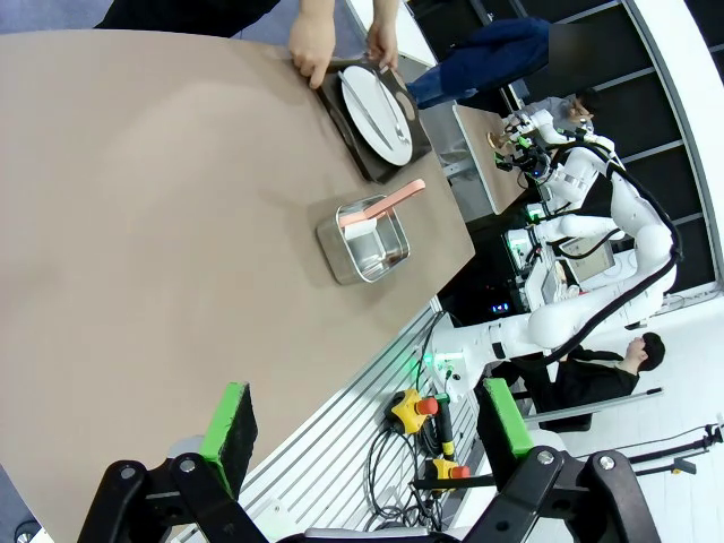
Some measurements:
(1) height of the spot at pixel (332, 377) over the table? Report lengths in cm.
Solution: approx. 0.0 centimetres
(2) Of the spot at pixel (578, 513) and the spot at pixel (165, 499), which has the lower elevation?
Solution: the spot at pixel (165, 499)
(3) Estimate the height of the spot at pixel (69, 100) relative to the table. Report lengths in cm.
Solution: approx. 0.0 centimetres
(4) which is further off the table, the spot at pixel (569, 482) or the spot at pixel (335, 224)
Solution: the spot at pixel (569, 482)
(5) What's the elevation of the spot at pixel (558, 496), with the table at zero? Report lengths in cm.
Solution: approx. 38.3 centimetres
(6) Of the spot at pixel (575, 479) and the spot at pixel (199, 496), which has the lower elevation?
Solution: the spot at pixel (199, 496)
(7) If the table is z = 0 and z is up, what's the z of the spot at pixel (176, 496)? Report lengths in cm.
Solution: approx. 30.3 centimetres
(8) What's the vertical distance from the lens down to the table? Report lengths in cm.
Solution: approx. 40.8 centimetres
